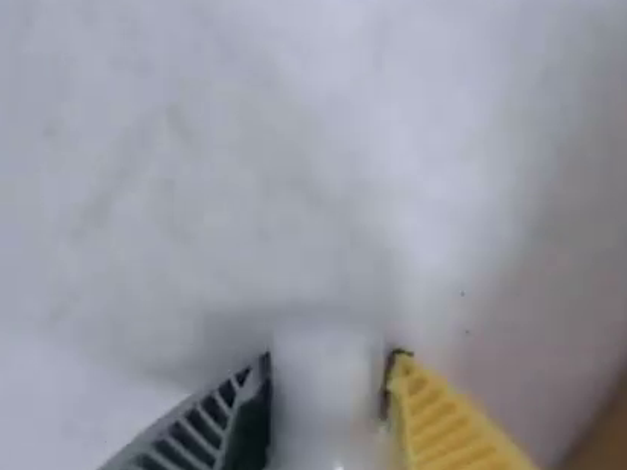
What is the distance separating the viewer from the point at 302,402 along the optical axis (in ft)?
0.373

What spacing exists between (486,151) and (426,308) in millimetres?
29

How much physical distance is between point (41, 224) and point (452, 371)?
2.95 inches

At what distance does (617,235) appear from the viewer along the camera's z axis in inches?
4.71

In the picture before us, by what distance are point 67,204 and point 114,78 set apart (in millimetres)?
22

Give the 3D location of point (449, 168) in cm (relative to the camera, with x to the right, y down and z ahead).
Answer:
(2.3, -1.1, 11.6)

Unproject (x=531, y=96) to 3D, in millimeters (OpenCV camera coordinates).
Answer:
(36, -23, 114)

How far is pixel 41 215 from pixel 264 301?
3.9 cm

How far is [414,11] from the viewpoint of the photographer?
11.0 cm

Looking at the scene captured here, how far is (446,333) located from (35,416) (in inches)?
2.89

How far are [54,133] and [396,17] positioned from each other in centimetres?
5.7

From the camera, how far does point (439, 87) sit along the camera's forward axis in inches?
4.44

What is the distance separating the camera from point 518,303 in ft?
0.398

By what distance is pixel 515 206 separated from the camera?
0.118 metres

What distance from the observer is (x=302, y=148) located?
0.113 meters

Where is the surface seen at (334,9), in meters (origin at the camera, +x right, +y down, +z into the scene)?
(0.003, -0.035, 0.109)

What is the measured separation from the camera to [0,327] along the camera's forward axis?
0.116 metres

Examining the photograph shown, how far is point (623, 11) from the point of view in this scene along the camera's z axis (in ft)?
0.369
